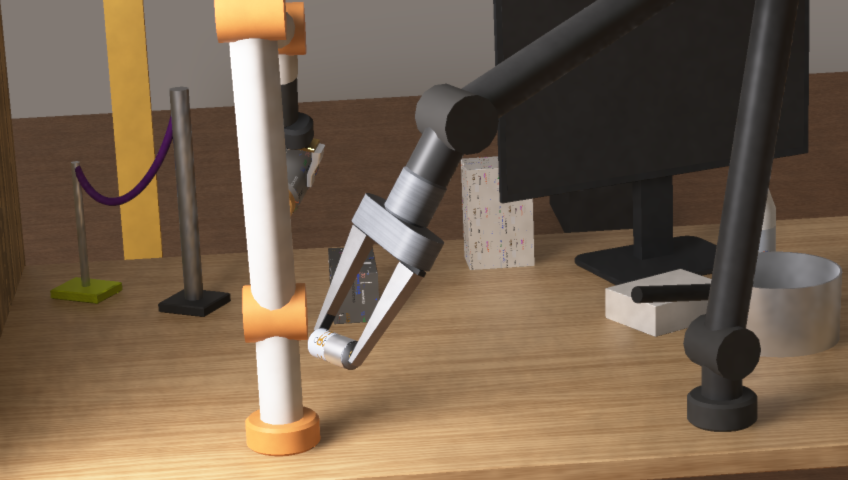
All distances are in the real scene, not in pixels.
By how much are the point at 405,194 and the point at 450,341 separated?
0.680 metres

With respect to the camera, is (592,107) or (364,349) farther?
(592,107)

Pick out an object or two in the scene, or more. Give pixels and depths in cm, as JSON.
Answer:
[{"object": "pot", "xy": [776, 309], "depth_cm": 285.7}, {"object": "monitor", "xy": [640, 119], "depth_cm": 321.4}]

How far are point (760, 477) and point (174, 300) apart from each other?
1.453m

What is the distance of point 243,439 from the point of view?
105.13 inches

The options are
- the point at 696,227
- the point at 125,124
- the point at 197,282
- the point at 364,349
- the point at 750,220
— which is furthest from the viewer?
the point at 125,124

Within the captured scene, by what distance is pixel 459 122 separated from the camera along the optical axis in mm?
2311

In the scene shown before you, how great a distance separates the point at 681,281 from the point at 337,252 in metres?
0.500

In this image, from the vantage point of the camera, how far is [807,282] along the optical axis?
299.9 cm

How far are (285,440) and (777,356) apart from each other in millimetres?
693

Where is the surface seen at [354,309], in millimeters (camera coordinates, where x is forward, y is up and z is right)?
(3078, -98, -98)

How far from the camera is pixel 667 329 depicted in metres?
2.983

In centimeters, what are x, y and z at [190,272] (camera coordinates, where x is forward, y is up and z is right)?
(315.5, -4.7, -33.8)

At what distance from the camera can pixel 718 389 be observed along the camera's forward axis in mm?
2630

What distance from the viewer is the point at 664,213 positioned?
129.28 inches

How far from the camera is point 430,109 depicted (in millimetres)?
2335

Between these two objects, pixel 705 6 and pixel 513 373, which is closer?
pixel 513 373

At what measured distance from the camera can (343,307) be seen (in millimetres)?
3076
